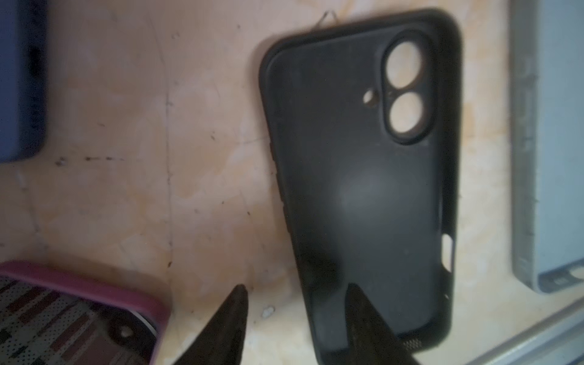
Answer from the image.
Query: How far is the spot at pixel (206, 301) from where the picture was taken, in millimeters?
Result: Around 100 mm.
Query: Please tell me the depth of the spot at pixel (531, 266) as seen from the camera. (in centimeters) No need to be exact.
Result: Around 11 cm.
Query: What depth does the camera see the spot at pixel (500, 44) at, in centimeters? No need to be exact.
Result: Around 9 cm.
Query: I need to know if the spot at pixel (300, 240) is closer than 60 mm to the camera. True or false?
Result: False.
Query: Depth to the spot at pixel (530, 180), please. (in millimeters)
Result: Around 98 mm.
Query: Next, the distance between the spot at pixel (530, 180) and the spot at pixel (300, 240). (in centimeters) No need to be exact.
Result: Around 11 cm.
